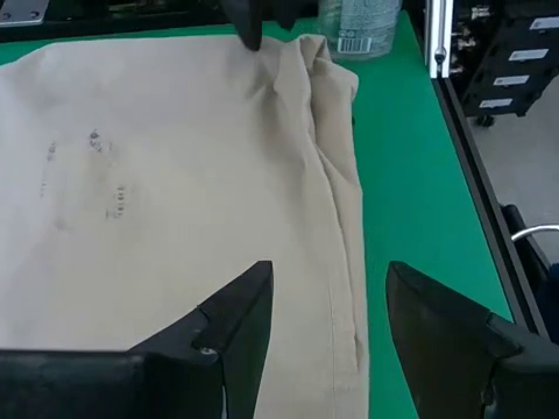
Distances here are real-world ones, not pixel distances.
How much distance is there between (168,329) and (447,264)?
0.26 m

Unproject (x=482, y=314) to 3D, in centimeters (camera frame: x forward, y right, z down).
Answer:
(7.1, 3.9, 2.0)

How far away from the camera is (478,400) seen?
0.06 m

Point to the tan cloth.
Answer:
(131,199)

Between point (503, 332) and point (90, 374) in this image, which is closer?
point (90, 374)

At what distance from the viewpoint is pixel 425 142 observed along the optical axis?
0.33m

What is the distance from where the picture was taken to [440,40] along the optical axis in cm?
36.1

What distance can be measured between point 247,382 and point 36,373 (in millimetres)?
47

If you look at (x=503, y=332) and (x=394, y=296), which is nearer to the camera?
(x=503, y=332)

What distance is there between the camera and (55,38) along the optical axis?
417 millimetres

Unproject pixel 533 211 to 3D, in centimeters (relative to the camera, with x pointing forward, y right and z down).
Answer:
(118.7, 81.4, 0.5)

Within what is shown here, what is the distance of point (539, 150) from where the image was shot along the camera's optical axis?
4.247 ft

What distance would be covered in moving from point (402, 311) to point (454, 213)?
0.776ft

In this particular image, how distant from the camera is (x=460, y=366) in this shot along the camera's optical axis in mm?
65

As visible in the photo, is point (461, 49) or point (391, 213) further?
point (461, 49)

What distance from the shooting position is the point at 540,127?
4.408ft

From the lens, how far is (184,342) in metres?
0.06

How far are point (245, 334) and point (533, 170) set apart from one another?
1477mm
